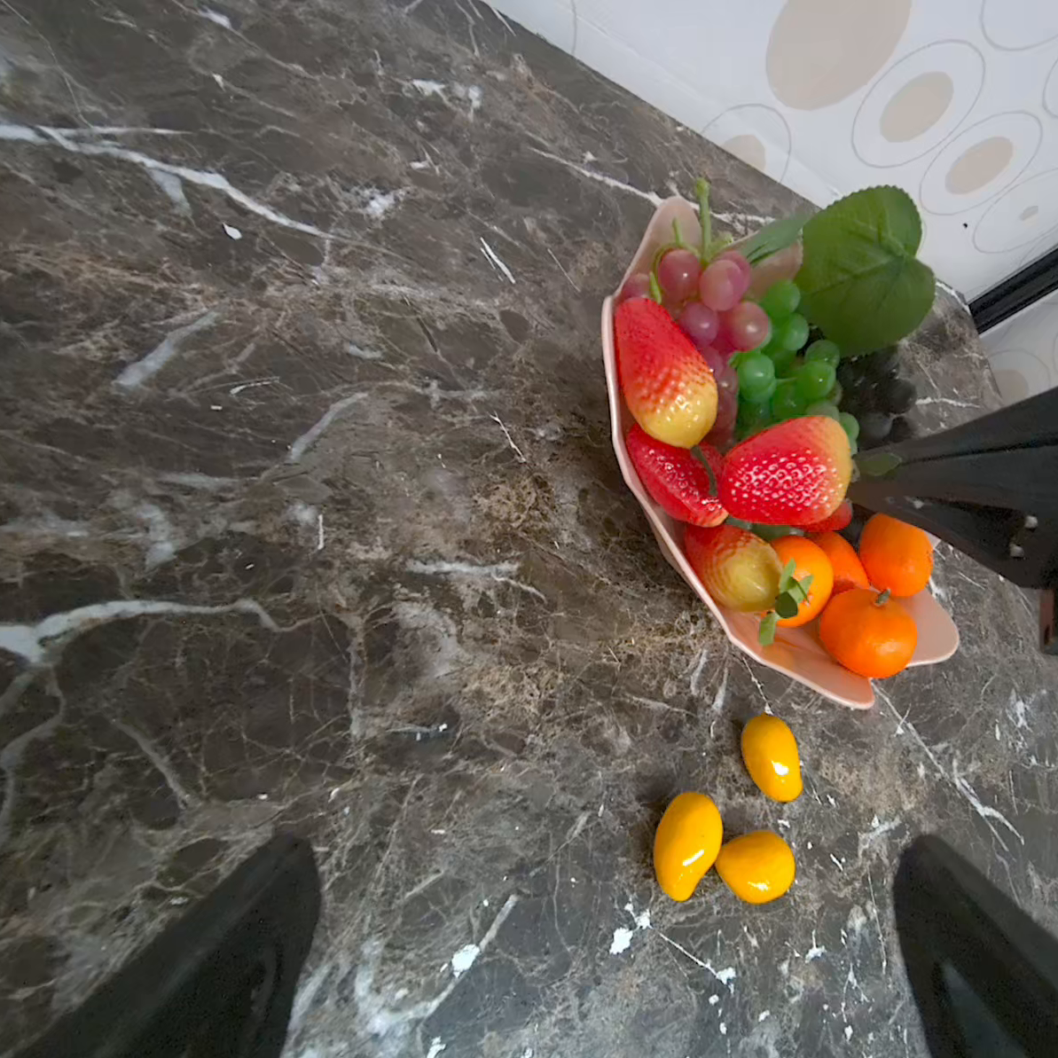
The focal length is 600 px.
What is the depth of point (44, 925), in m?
0.15
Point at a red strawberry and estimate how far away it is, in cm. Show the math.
Position in the image: (786, 467)
Edges: (723, 471), (851, 471)
Apparent size = 851 - 723 = 128 px
Actual size ≈ 4.8 cm
Depth = focal length · actual size / apparent size = 600 · 4.8 / 128 = 22.5 cm
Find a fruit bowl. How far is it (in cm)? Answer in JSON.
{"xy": [792, 655], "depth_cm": 26.8}
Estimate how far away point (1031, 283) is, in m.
0.70
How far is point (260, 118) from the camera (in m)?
0.26
